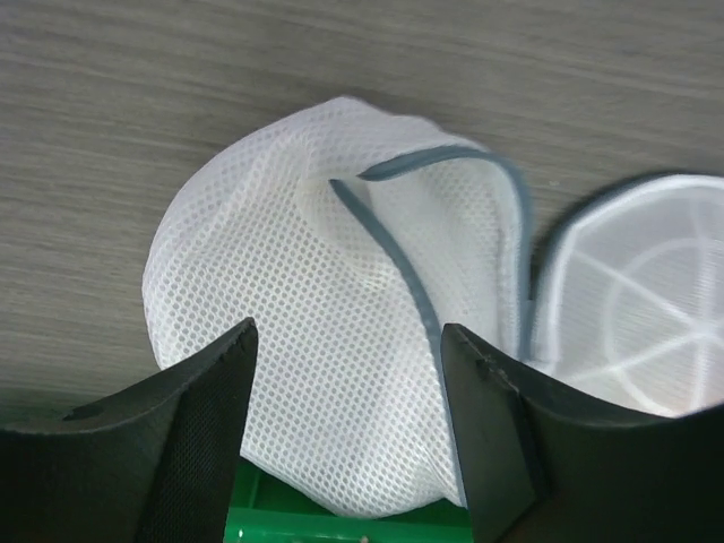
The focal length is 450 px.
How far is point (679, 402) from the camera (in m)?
0.247
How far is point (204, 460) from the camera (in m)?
0.095
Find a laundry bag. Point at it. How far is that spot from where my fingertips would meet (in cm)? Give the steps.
Where the fingertips would meet: pixel (353, 328), depth ≈ 14.9 cm
Laundry bag: pixel (358, 226), depth ≈ 19.7 cm
Forward = object depth - fingertip depth = 19.7 - 14.9 = 4.8 cm
Right of the fingertips ≈ 0.1 cm
Down from the fingertips ≈ -3.9 cm
Distance = √(forward² + right² + down²) = √(4.8² + 0.1² + (-3.9)²) = 6.2 cm
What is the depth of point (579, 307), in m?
0.246
